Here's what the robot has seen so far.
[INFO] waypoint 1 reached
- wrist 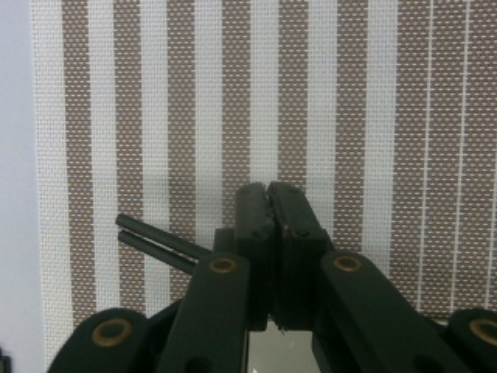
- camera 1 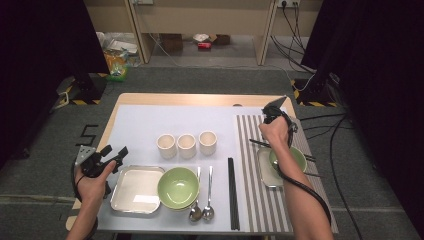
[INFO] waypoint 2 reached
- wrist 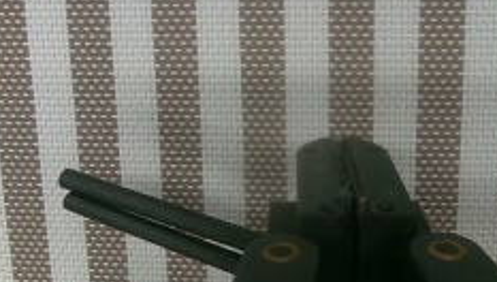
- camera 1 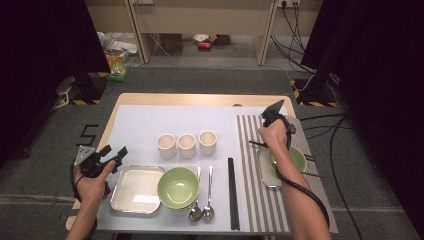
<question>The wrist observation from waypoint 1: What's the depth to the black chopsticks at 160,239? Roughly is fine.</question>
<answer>13 cm</answer>
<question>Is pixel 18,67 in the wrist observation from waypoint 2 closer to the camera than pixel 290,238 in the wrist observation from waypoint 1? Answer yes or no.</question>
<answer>no</answer>
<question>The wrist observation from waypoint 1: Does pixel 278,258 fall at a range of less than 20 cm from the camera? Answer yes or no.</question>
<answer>yes</answer>
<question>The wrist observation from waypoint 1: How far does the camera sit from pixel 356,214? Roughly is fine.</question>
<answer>14 cm</answer>
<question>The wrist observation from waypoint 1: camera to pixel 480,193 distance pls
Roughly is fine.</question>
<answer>13 cm</answer>
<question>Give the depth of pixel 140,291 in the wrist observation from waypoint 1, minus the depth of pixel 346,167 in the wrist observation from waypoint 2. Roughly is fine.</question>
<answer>5 cm</answer>
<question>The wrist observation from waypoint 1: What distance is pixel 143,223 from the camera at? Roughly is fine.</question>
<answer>14 cm</answer>
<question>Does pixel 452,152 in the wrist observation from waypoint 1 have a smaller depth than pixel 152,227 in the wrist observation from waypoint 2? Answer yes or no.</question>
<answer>no</answer>
